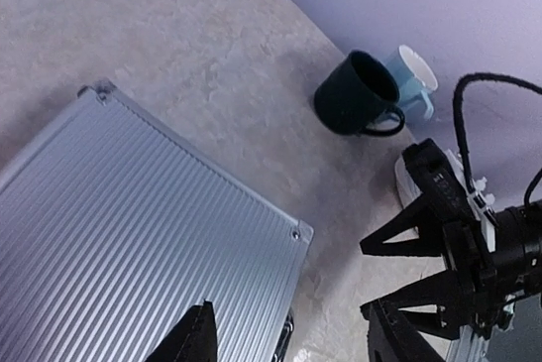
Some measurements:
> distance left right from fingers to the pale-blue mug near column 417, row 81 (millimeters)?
Maybe 179 millimeters right.
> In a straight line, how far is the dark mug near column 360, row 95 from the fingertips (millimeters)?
About 354 millimeters straight-line.
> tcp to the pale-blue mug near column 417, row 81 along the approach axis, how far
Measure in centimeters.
Estimated 38.3 centimeters.
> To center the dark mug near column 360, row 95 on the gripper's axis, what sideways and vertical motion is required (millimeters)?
It's 89 millimeters right and 41 millimeters down in the gripper's frame.
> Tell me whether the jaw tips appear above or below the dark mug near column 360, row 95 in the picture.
The jaw tips appear below the dark mug near column 360, row 95 in the picture.
